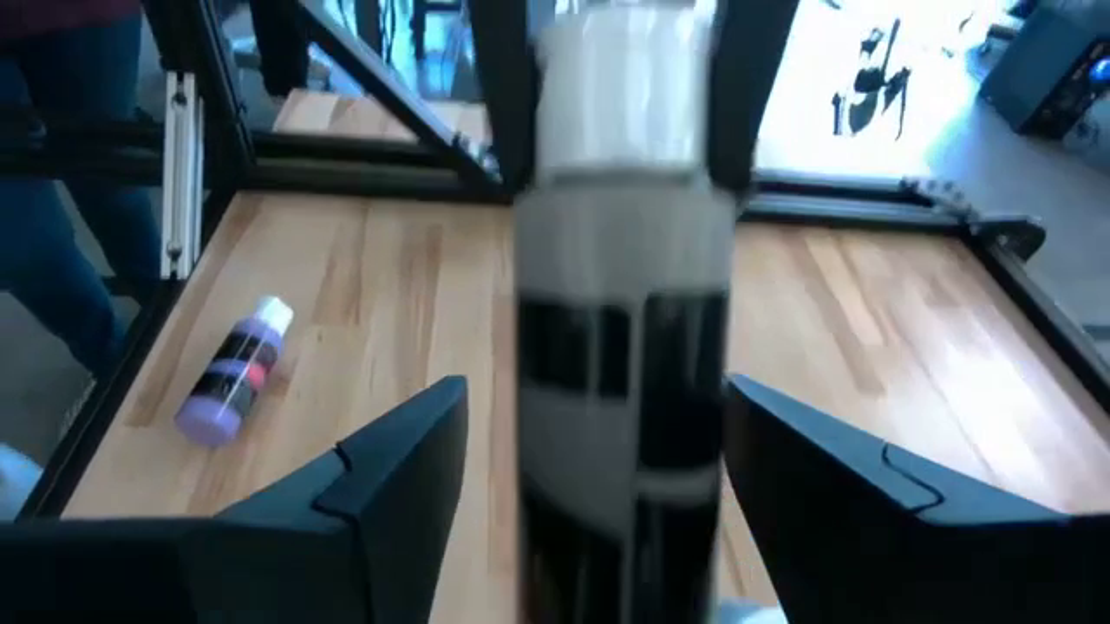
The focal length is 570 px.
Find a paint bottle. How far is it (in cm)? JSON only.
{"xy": [233, 380], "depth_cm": 33.8}
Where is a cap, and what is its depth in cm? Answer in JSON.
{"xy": [271, 312], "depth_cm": 38.0}
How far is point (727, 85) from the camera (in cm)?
7.8
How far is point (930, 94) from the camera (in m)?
3.001
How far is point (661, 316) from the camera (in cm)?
7.4
